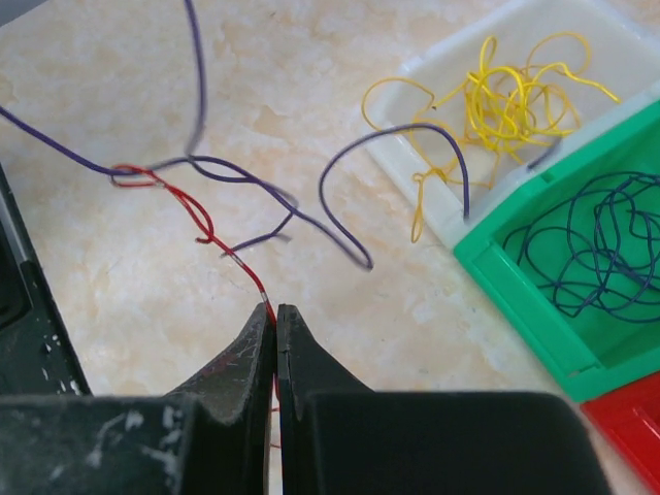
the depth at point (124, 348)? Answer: Estimated at 342 mm.
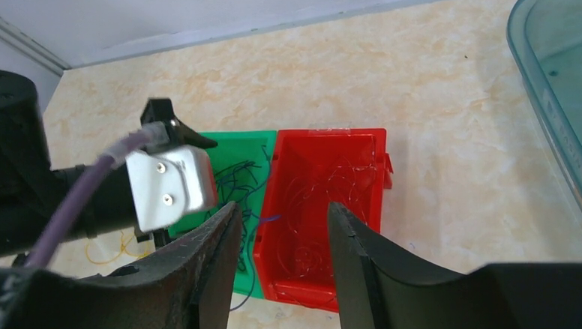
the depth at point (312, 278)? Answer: Estimated at 346 mm.
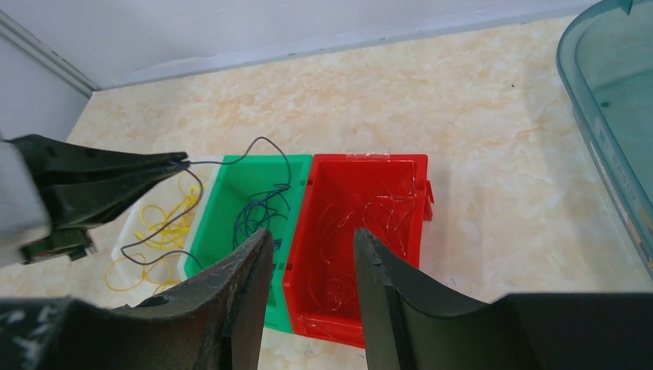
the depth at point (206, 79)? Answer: Estimated at 647 mm.
